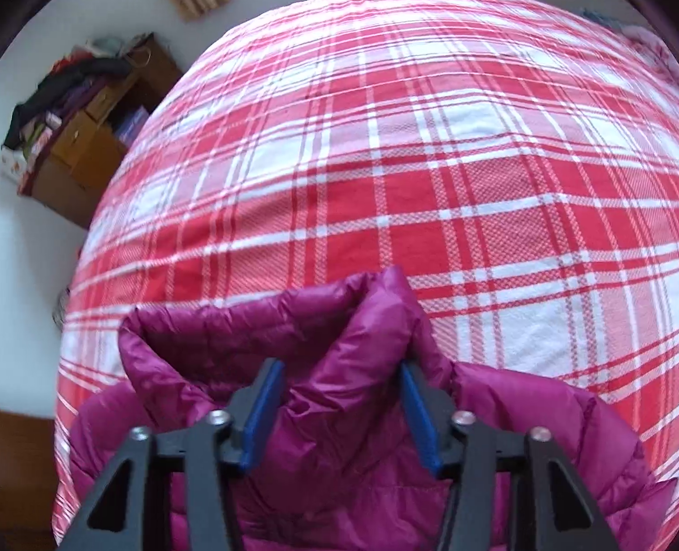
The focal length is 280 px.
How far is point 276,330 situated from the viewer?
11.6cm

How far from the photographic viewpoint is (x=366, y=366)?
0.296 feet

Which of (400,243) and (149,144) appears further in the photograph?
(149,144)

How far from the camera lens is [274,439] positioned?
84 mm

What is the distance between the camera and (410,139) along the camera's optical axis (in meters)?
0.17

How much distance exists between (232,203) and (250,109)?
13.9cm

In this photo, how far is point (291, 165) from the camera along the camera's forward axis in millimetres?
192

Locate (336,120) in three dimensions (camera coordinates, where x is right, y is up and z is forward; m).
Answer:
(-0.002, 0.128, 0.202)

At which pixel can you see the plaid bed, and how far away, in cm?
(435, 168), 16.1 cm

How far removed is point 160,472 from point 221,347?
0.249 feet

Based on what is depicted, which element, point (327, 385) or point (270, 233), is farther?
point (270, 233)

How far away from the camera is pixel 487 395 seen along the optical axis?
0.306 ft

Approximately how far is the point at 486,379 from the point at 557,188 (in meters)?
0.13

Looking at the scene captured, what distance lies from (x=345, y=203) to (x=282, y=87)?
0.20m

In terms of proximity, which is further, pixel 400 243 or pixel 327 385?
pixel 400 243

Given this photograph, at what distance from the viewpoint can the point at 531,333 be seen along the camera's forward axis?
113 millimetres

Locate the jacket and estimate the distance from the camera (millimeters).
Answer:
(345,483), 94 millimeters

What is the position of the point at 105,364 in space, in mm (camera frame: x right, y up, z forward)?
(-219, -78, 178)

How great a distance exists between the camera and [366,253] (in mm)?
153
